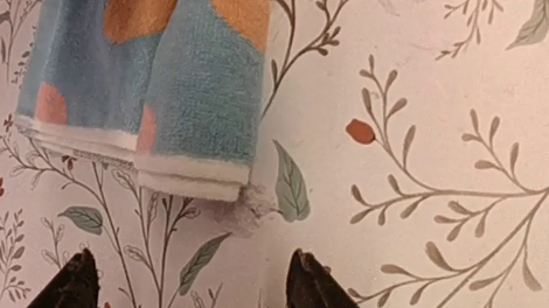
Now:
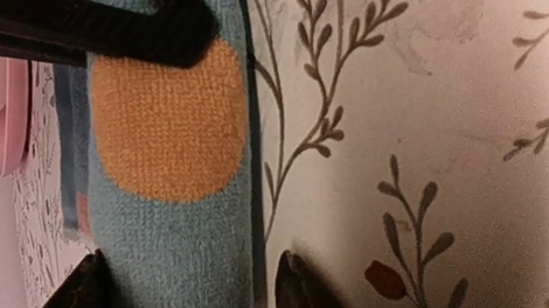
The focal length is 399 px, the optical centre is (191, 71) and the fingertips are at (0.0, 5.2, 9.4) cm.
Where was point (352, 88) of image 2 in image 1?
[348, 16]
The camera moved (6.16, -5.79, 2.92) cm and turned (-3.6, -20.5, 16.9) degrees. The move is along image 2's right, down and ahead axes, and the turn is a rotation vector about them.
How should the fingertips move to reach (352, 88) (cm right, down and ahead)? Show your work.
In image 1: (348, 16)
Lens distortion: small
With the camera's turn undone = (348, 16) rotated by (3.6, 20.5, -16.9) degrees = (516, -106)
Parallax in y = -106 - 88 = -194 px
Pixels from centre = -106 - 71 = -177 px
Depth = (focal length * move down - pixels from centre * move ahead) / parallax = (399 * (-5.79) - (-177) * 2.92) / (-194) = (-2310.21 - (-516.84)) / (-194) = -1793.37 / (-194) = 9.2 cm
Right of the camera ≈ 3.9 cm
Down from the camera ≈ 0.4 cm
Offset = (right, down, depth) - fingertips = (3.9, 0.4, 9.2) - (0.0, 5.2, 9.4) = (3.9, -4.8, -0.2) cm
Would closing now pinch that exact spot? no
